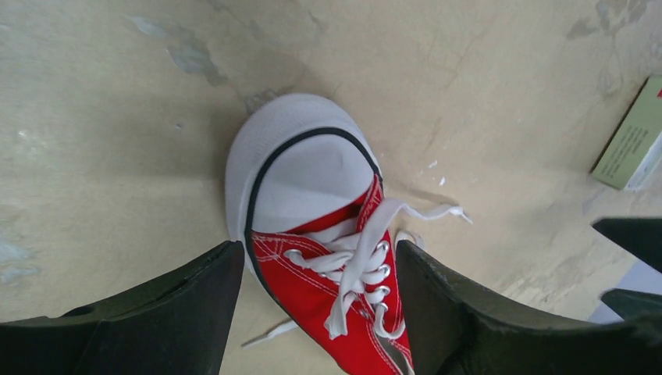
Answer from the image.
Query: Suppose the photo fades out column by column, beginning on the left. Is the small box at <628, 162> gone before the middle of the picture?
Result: No.
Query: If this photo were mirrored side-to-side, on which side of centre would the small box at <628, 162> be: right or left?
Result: Left.
